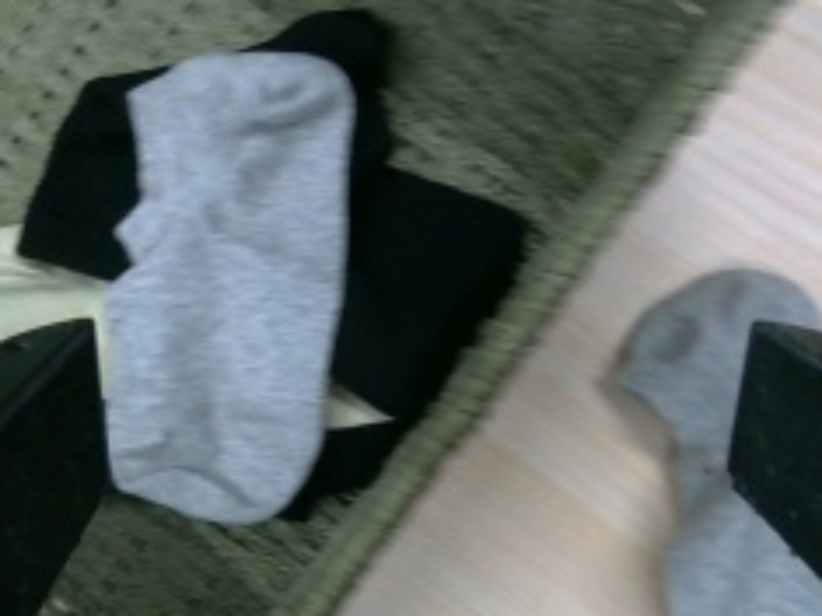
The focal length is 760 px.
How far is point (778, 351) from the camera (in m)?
0.090
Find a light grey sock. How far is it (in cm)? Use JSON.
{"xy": [225, 299], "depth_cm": 23.1}
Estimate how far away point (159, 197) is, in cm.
23.2
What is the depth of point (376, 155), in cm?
24.5
